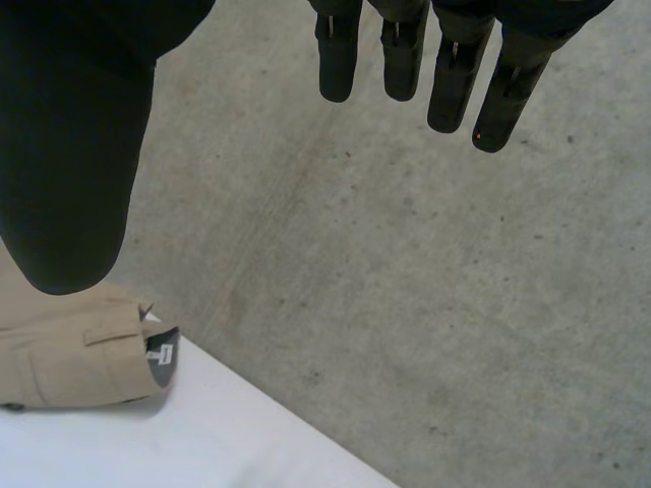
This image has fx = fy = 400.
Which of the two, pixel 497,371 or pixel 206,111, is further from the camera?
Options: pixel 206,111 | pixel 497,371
pixel 206,111
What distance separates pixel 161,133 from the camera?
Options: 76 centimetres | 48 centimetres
76 centimetres
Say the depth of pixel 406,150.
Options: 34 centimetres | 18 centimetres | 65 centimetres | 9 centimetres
65 centimetres
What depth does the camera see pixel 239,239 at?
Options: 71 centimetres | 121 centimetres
71 centimetres
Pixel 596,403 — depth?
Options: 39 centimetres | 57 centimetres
57 centimetres
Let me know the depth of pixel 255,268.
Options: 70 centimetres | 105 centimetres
70 centimetres
